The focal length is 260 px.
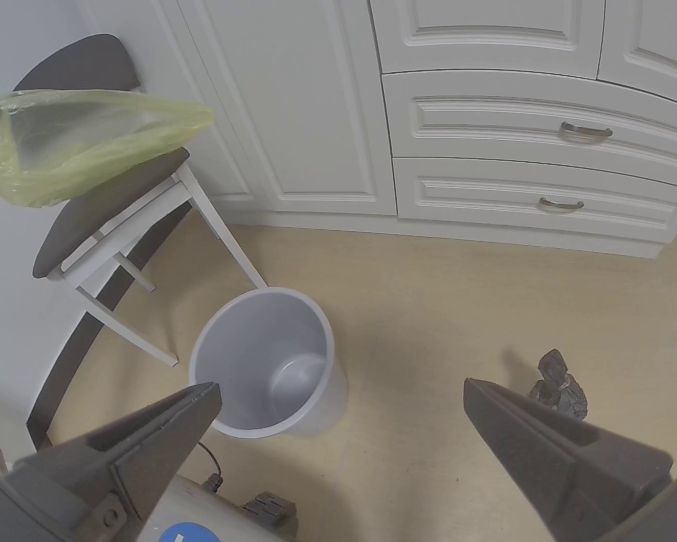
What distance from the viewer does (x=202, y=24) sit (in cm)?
38.5

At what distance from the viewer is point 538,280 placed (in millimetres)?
566

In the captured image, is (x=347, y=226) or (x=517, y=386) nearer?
(x=517, y=386)

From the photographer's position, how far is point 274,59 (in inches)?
17.06

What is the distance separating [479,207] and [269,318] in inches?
21.04

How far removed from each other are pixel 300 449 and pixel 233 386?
0.608 ft

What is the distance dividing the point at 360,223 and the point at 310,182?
0.631 feet

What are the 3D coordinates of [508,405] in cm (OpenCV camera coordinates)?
(5.1, 4.1, 6.7)

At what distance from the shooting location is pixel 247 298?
42.6 centimetres

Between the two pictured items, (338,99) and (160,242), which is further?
(160,242)

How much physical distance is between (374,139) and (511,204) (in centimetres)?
35.7

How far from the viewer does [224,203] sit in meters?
0.879

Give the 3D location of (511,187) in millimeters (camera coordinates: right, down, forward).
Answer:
(385, -181, 507)

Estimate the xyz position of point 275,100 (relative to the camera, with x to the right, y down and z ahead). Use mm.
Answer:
(-142, -380, 514)

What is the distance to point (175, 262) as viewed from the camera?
931mm

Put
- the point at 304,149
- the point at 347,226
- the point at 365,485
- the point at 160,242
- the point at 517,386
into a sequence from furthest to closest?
the point at 160,242, the point at 347,226, the point at 304,149, the point at 517,386, the point at 365,485

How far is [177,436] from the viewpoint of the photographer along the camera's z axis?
0.201 feet

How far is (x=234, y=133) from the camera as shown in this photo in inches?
24.38

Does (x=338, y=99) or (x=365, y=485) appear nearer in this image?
(x=365, y=485)

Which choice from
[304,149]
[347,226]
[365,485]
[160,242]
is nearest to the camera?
[365,485]

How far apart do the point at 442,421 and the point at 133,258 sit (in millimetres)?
1185

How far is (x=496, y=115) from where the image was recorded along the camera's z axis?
1.302 feet

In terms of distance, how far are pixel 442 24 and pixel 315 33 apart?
22.6 cm
